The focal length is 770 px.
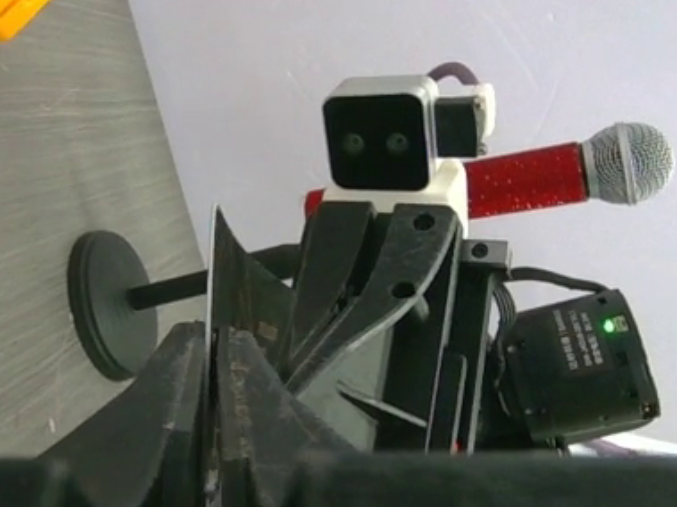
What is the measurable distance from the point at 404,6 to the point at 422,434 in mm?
580

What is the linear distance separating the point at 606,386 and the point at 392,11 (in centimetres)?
52.0

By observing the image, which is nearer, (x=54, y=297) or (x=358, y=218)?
(x=358, y=218)

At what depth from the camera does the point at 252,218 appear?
80.7 centimetres

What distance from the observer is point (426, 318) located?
10.90 inches

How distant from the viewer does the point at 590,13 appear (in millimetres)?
744

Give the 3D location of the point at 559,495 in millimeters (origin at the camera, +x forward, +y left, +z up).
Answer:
(35, -9, -10)

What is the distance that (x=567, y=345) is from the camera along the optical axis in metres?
0.34

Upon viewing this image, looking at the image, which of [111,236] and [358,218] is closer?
[358,218]

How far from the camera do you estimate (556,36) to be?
751 mm

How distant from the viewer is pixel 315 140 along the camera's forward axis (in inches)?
31.03

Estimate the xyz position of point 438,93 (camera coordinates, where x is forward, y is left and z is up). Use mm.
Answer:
(313, -38, 63)

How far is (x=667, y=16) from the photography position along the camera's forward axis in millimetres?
739

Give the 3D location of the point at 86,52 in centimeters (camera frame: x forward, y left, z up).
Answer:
(61.7, 21.0, 16.8)

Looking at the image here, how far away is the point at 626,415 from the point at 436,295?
10.8 centimetres

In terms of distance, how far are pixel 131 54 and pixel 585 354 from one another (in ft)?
1.78

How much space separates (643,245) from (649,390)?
18.70 inches

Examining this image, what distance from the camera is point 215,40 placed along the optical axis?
2.556 feet

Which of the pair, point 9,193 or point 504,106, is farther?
point 504,106

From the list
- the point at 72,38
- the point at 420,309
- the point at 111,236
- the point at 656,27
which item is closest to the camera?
the point at 420,309

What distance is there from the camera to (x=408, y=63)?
766 millimetres

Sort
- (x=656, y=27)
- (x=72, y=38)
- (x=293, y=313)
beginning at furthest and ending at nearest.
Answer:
1. (x=656, y=27)
2. (x=72, y=38)
3. (x=293, y=313)

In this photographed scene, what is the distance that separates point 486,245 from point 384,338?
5.7cm
